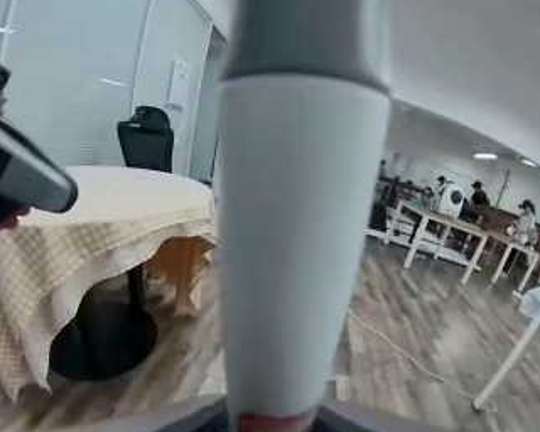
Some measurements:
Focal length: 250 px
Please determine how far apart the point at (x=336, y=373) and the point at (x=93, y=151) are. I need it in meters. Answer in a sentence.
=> The Euclidean distance from the point at (x=336, y=373) to the point at (x=93, y=151) measures 2.121 m.
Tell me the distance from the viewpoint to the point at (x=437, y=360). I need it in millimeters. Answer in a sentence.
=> The range from the camera to the point at (x=437, y=360) is 1296 mm.
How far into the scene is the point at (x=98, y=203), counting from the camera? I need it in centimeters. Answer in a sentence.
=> The camera sees the point at (x=98, y=203) at a depth of 61.2 cm.
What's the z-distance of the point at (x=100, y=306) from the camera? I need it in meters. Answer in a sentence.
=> Along the camera's viewing axis, the point at (x=100, y=306) is 1.209 m out.
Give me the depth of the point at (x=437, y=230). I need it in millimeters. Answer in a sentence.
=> The point at (x=437, y=230) lies at roughly 4790 mm from the camera.
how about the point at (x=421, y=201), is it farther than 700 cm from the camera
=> no
